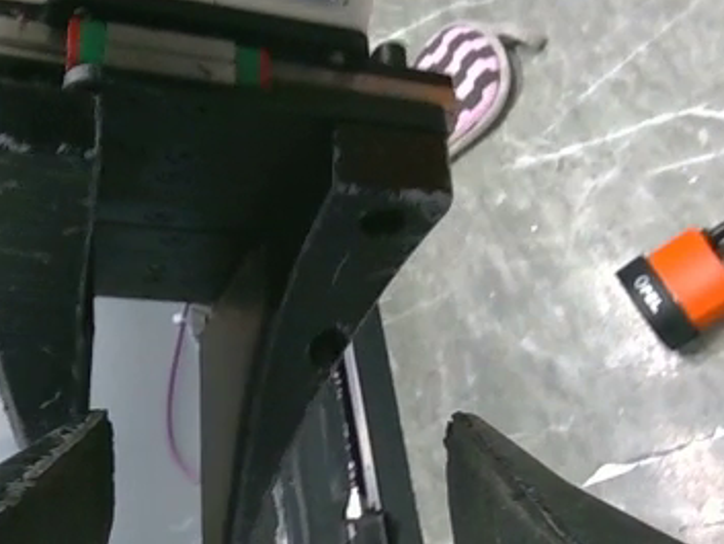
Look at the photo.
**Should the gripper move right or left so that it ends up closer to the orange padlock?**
right

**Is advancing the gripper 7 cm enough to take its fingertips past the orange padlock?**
nope

